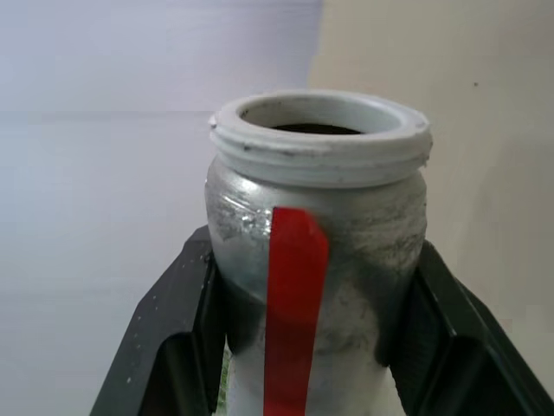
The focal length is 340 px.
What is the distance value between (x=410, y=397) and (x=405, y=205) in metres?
0.040

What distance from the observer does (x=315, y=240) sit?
0.056m

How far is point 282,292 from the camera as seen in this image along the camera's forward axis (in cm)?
6.1

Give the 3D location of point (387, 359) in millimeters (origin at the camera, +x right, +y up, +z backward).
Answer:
(25, -34, -76)

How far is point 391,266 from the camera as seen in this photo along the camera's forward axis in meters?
0.062

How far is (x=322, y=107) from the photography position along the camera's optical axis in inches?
2.89

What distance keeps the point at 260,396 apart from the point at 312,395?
11 millimetres

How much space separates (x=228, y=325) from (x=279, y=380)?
0.016 m

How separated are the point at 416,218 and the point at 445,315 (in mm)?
18

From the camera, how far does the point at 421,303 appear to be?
0.065 metres

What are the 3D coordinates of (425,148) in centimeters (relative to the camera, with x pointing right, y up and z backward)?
(2.7, 1.1, -6.1)

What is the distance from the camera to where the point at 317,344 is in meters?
0.065

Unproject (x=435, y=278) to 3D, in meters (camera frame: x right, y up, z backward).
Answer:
(0.032, -0.014, -0.068)

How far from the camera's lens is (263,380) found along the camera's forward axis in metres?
0.072

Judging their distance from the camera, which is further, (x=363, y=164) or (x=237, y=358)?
(x=237, y=358)

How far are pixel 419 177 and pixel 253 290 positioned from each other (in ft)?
0.126

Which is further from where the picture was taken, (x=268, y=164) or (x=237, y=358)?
(x=237, y=358)

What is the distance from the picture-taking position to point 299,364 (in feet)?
0.222

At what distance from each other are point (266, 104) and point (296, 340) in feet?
0.156

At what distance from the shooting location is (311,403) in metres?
0.074
